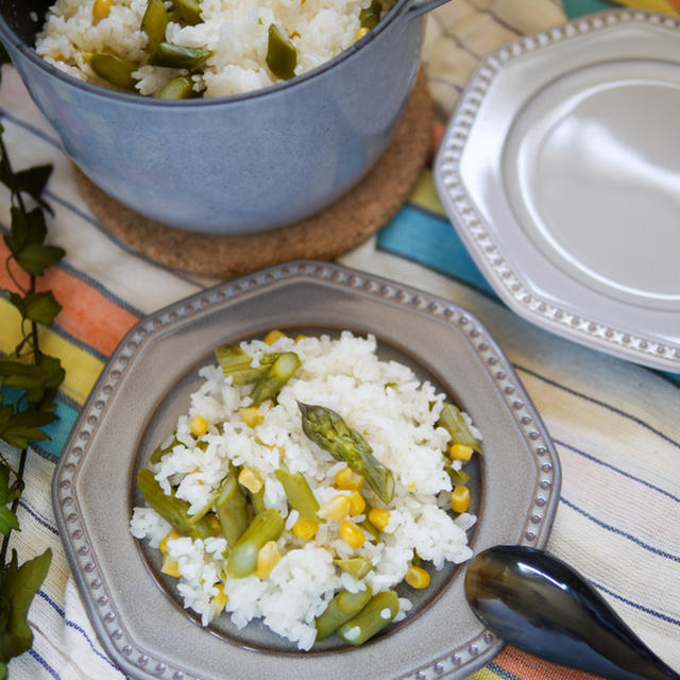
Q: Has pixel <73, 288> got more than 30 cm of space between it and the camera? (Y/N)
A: Y.
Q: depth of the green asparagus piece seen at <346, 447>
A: 47.3 cm.
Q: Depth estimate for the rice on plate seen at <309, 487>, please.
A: Estimated at 47.9 cm.
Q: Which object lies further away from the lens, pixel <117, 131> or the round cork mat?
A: The round cork mat.
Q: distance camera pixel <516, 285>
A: It's about 51.3 cm away.
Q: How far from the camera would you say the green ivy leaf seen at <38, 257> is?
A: Estimated at 54.4 cm.
